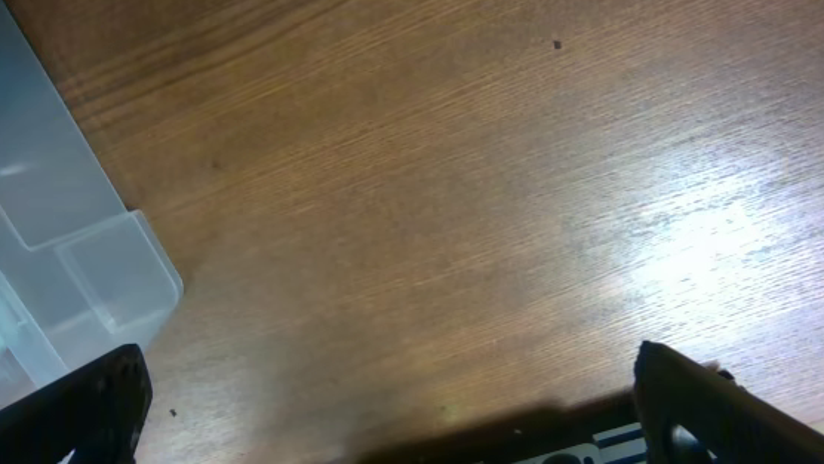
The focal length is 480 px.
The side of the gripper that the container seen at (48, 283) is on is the left.
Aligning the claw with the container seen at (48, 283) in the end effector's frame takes 0.206 metres left and 0.100 metres down.
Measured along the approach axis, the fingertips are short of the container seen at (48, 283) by 0.172 metres.
